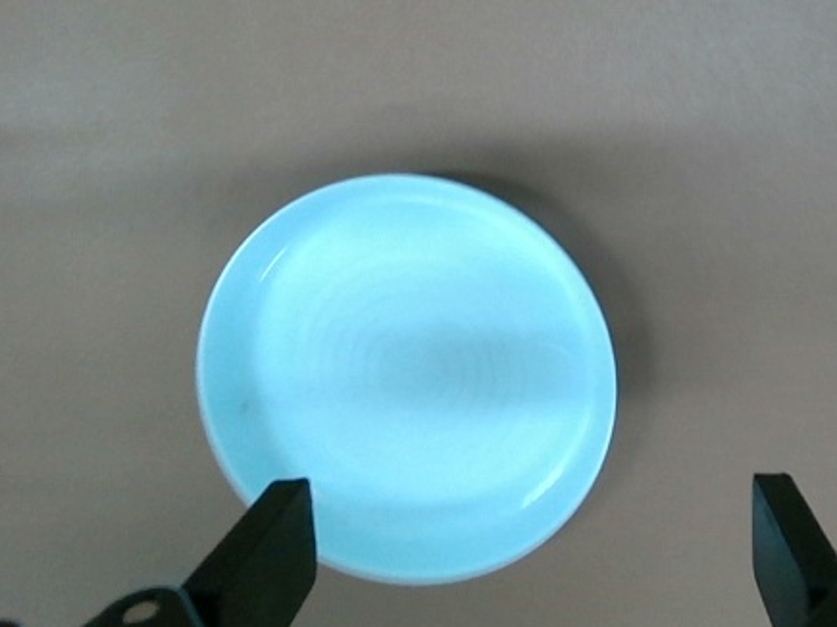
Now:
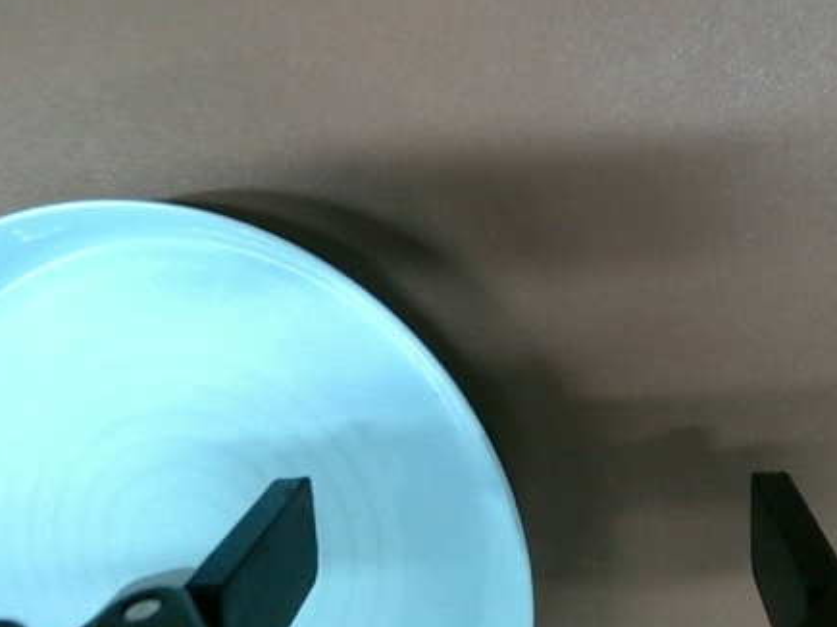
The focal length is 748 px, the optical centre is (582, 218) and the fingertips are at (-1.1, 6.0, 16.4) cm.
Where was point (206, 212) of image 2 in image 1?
[441, 183]
